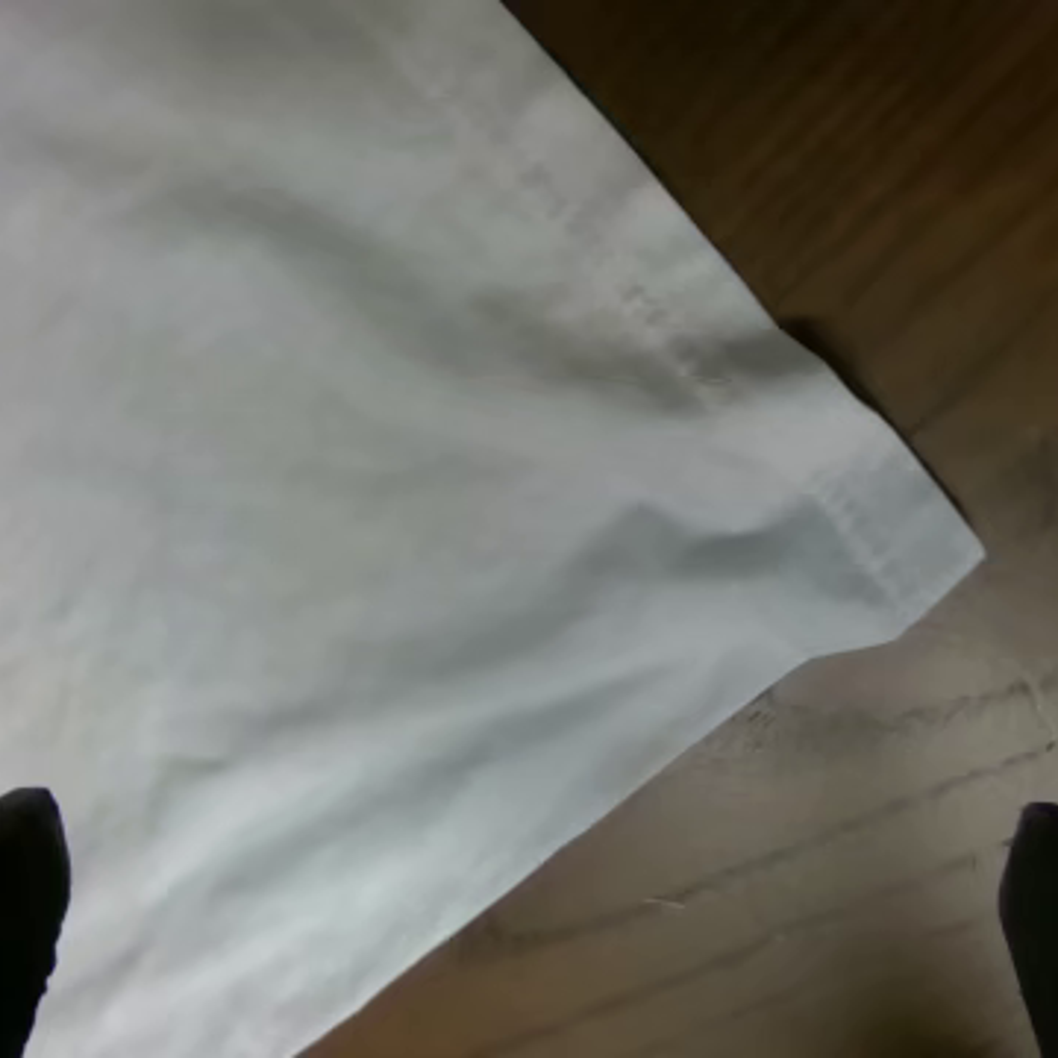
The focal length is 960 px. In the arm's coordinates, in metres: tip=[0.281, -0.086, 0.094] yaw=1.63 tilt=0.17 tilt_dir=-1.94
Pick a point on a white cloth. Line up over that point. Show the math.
White cloth: pixel (239, 471)
Spot straight below the gripper: (618, 514)
Error right in the image ≈ -0.083 m
Error up in the image ≈ 0.005 m
Image right, in the arm's axes = (cos(yaw), sin(yaw)) = (cos(1.63), sin(1.63)) = (-0.059, 0.998)
Image up, in the arm's axes = (-sin(yaw), cos(yaw)) = (-0.998, -0.059)
Move = error right × image right + error up × image up = -0.083 × (-0.059, 0.998) + 0.005 × (-0.998, -0.059) = (0.000, -0.083) m
New position = tip + move = (0.281, -0.086) + (0.000, -0.083) = (0.281, -0.169) m
Distance to move = √(0.000² + (-0.083)²) = 0.083 m
Already lined up (within 0.02 m)? 0.083 ≥ 0.02, so no
